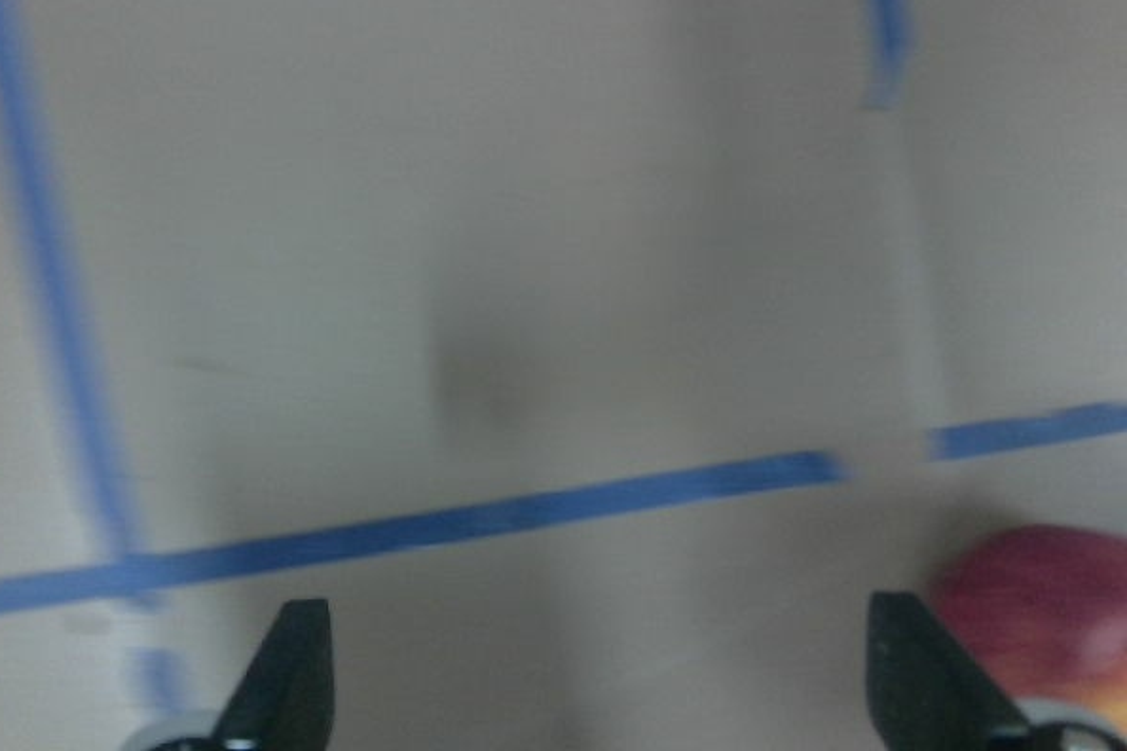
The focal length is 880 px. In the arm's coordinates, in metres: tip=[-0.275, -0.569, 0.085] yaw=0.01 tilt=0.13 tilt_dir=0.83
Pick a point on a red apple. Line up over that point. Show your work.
Red apple: at (1033, 600)
Spot straight below the gripper: (541, 492)
Error right in the image ≈ 0.135 m
Error up in the image ≈ -0.030 m
Image right, in the arm's axes = (cos(yaw), sin(yaw)) = (cos(0.01), sin(0.01)) = (1.000, 0.010)
Image up, in the arm's axes = (-sin(yaw), cos(yaw)) = (-0.010, 1.000)
Move = error right * image right + error up * image up = 0.135 * (1.000, 0.010) + (-0.030) * (-0.010, 1.000) = (0.135, -0.029) m
Goal = tip + move = (-0.275, -0.569) + (0.135, -0.029) = (-0.140, -0.598) m
Distance to move = sqrt(0.135^2 + (-0.029)^2) = 0.138 m
Lined up before moving (within 0.02 m)? 0.138 >= 0.02, so no
